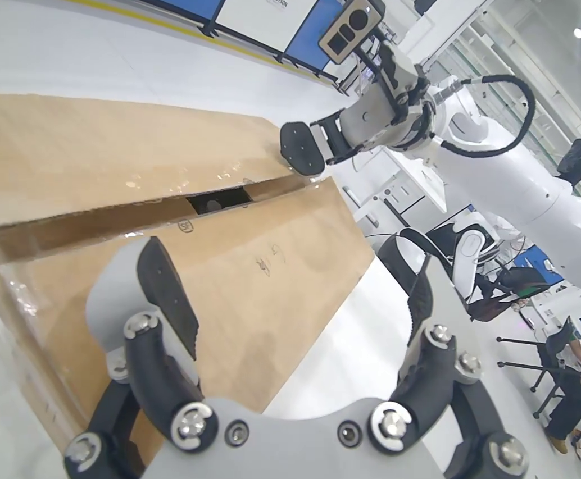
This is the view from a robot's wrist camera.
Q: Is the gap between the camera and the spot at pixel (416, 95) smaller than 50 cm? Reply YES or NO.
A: YES.
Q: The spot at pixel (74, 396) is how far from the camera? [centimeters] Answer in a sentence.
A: In camera coordinates, the spot at pixel (74, 396) has a depth of 9.8 cm.
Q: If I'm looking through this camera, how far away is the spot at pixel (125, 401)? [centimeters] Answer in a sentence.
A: The spot at pixel (125, 401) appears at a camera distance of 7.6 cm.
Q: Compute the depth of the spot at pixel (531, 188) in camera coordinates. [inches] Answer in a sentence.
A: The spot at pixel (531, 188) appears at a camera distance of 12.6 in.
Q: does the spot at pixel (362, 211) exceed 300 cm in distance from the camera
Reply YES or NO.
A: NO.
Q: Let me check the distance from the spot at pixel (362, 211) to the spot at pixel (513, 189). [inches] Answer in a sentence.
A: The estimated distance from the spot at pixel (513, 189) to the spot at pixel (362, 211) is 54.6 in.
